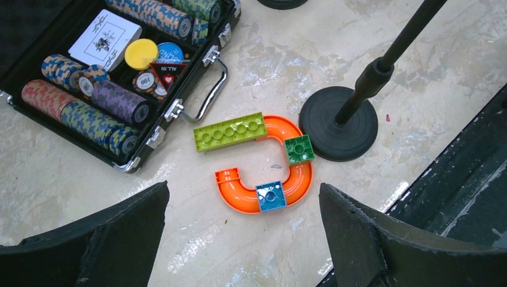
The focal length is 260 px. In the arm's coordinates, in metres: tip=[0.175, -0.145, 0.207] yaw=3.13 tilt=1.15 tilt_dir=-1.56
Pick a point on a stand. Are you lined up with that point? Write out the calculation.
Stand: pixel (342, 131)
Spot straight below the gripper: (255, 208)
Gap right in the picture ~ 0.118 m
Gap up in the picture ~ 0.102 m
Picture right, in the arm's axes = (cos(yaw), sin(yaw)) = (cos(3.13), sin(3.13)) = (-1.000, 0.012)
Picture up, in the arm's axes = (-sin(yaw), cos(yaw)) = (-0.012, -1.000)
Move = gap right * picture right + gap up * picture up = 0.118 * (-1.000, 0.012) + 0.102 * (-0.012, -1.000) = (-0.119, -0.101) m
Target = tip + move = (0.175, -0.145) + (-0.119, -0.101) = (0.056, -0.246) m
Length of the move = sqrt((-0.119)**2 + (-0.101)**2) = 0.156 m
Lined up (within 0.02 m)? 0.156 >= 0.02, so no
